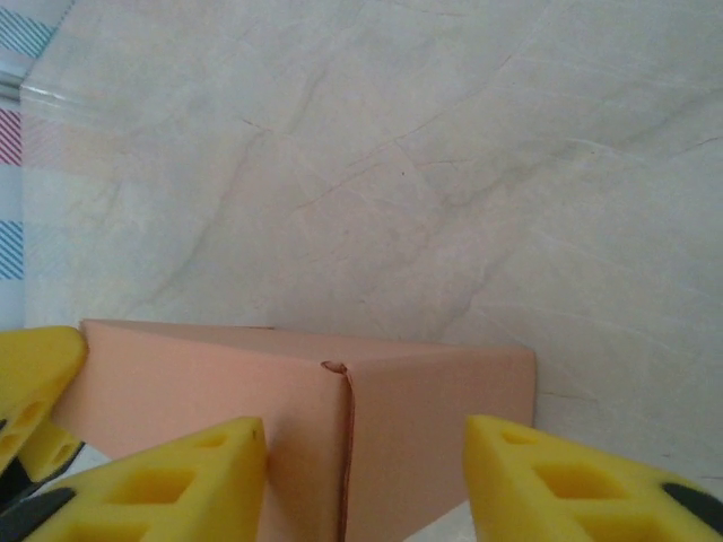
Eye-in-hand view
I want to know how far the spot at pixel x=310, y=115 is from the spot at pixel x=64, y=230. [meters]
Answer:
0.400 m
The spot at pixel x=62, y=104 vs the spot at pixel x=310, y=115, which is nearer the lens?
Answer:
the spot at pixel x=310, y=115
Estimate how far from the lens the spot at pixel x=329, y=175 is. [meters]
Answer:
0.231 m
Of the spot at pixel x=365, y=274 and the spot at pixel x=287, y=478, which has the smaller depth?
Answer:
the spot at pixel x=287, y=478
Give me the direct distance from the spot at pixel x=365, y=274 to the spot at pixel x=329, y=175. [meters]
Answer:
0.057 m
